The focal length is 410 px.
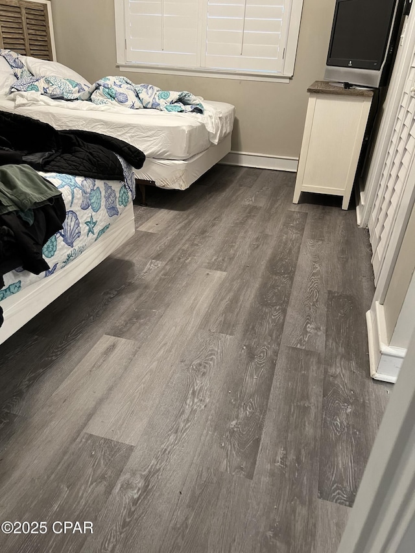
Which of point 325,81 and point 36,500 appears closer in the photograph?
point 36,500

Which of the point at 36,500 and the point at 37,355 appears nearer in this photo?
the point at 36,500

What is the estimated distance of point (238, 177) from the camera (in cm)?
391

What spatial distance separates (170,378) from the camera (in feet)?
4.84

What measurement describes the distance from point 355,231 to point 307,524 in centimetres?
218

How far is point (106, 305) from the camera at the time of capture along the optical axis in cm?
188

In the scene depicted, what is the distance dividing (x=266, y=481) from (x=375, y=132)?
2.94 metres

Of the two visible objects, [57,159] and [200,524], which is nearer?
[200,524]

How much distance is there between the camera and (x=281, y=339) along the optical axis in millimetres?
1719

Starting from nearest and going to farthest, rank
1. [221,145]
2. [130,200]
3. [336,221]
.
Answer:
1. [130,200]
2. [336,221]
3. [221,145]

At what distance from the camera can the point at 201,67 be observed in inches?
159

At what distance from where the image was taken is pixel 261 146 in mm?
4191

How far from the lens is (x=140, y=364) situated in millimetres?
1536

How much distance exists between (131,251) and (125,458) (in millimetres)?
1416

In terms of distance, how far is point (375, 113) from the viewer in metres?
3.37

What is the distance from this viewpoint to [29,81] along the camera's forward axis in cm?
336

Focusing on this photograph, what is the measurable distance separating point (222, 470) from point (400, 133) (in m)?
1.96

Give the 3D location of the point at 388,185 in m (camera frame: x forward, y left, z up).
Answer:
(2.21, -0.99, 0.50)

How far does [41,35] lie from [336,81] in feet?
9.95

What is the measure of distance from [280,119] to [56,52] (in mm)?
2568

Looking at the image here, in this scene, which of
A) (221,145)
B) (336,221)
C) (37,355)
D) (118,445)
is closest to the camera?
(118,445)

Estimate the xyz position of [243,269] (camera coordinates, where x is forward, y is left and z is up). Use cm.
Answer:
(227, -20, 4)

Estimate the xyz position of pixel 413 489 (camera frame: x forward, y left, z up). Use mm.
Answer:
(481, -244, -252)
